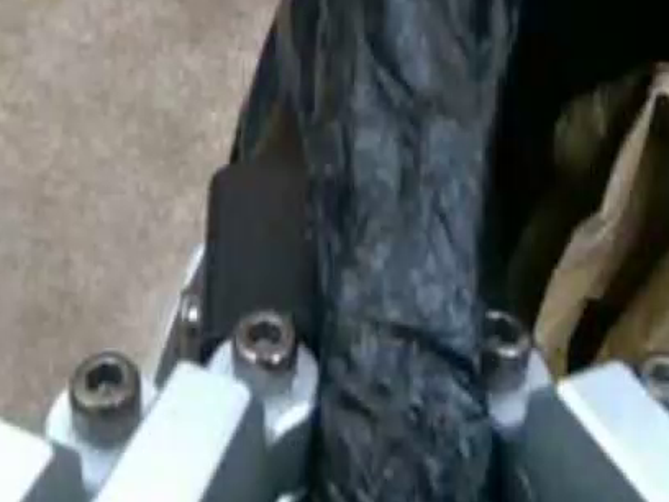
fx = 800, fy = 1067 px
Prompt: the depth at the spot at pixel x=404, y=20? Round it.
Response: 0.11m

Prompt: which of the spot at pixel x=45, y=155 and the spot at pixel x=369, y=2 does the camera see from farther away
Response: the spot at pixel x=45, y=155

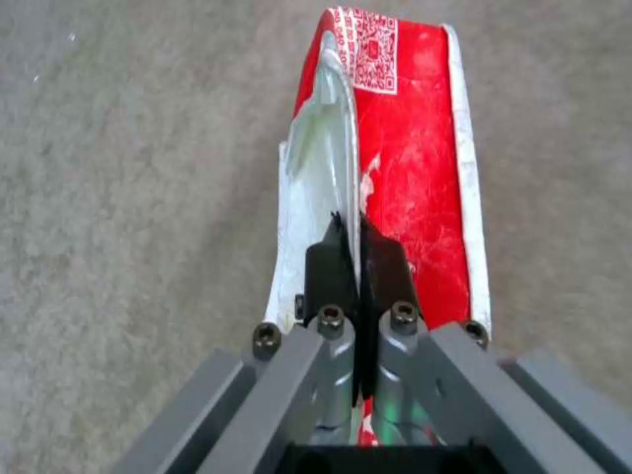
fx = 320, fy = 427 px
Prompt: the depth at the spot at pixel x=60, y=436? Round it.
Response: 0.18m

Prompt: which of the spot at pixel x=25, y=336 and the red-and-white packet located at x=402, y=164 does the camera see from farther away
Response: the spot at pixel x=25, y=336

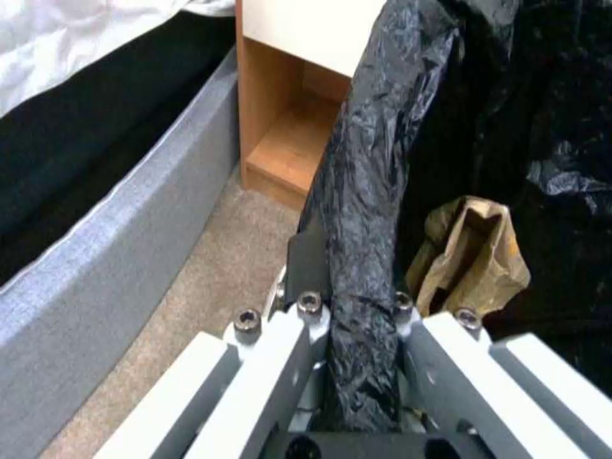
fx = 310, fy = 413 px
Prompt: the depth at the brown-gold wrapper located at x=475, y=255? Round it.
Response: 0.21m

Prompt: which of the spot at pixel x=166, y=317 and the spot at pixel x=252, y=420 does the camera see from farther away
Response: the spot at pixel x=166, y=317

